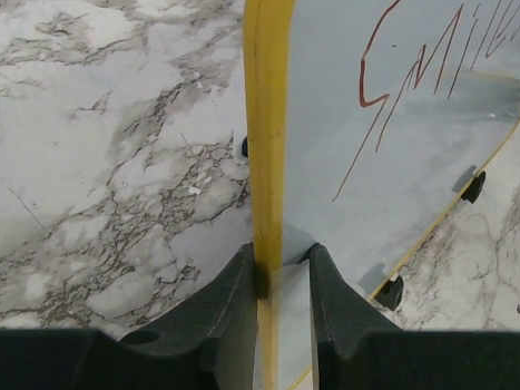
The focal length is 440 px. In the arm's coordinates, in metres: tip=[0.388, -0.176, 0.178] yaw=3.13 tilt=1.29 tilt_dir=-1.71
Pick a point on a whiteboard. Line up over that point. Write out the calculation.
Whiteboard: at (428, 33)
Where the gripper would land: (284, 255)
Offset right in the image ≈ 0.014 m
Offset up in the image ≈ 0.045 m
Image right, in the arm's axes = (cos(yaw), sin(yaw)) = (cos(3.13), sin(3.13)) = (-1.000, 0.012)
Image up, in the arm's axes = (-sin(yaw), cos(yaw)) = (-0.012, -1.000)
Move = offset right × image right + offset up × image up = 0.014 × (-1.000, 0.012) + 0.045 × (-0.012, -1.000) = (-0.015, -0.045) m
New position = tip + move = (0.388, -0.176) + (-0.015, -0.045) = (0.373, -0.221) m
Distance to move = √((-0.015)² + (-0.045)²) = 0.047 m
Already lined up (within 0.02 m)? 0.047 ≥ 0.02, so no
